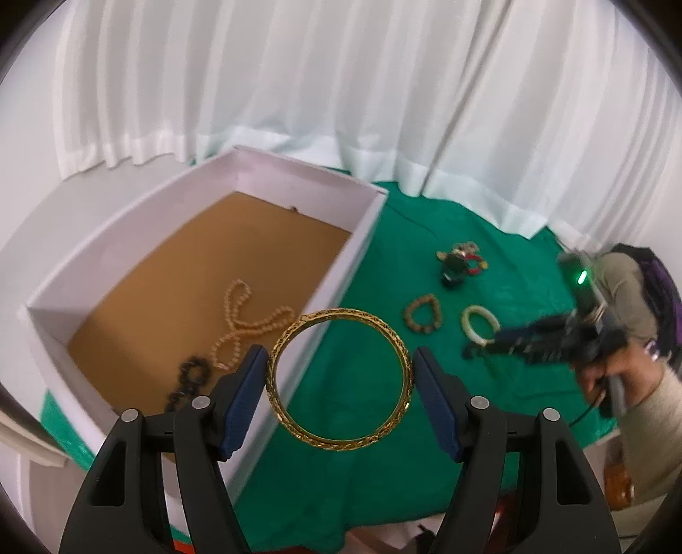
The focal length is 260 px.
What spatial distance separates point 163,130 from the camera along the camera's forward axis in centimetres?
53.1

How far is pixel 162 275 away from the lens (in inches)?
12.62

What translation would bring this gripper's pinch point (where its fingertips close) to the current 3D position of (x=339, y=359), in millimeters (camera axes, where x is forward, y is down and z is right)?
(174, 59, 0)

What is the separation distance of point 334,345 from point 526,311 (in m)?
0.41

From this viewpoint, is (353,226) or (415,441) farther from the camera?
(353,226)

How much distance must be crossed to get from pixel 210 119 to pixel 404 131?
48.5 centimetres

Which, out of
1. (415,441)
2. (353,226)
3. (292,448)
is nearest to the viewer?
(292,448)

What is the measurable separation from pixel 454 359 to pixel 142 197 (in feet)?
1.67

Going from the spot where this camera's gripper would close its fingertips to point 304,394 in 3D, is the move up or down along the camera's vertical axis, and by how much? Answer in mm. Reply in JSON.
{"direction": "down", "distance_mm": 89}

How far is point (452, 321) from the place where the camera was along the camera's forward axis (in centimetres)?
38.4

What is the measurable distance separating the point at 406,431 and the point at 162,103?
893 millimetres

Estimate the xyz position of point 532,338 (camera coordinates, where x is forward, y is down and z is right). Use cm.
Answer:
(20.0, 5.5, 18.7)

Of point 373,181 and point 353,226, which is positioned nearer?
point 353,226

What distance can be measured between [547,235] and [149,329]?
1.14 m

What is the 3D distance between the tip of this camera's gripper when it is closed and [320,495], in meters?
0.18

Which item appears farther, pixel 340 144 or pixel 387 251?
pixel 340 144

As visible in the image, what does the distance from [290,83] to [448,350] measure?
645 mm

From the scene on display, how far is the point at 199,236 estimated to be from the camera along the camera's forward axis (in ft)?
1.27

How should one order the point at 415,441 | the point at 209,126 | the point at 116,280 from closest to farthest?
the point at 415,441, the point at 116,280, the point at 209,126

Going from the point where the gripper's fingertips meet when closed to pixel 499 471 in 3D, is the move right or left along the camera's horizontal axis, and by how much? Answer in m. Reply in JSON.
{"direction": "right", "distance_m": 0.039}

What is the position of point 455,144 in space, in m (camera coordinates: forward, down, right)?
(0.547, -0.345, 0.289)

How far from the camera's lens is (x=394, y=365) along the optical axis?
314 mm

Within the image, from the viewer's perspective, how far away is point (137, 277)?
305 millimetres

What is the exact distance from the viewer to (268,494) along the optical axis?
18.3cm

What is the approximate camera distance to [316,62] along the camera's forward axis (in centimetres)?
44.0

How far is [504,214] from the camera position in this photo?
62.6 cm

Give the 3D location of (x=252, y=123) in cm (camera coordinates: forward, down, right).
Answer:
(55.4, -40.5, -22.5)
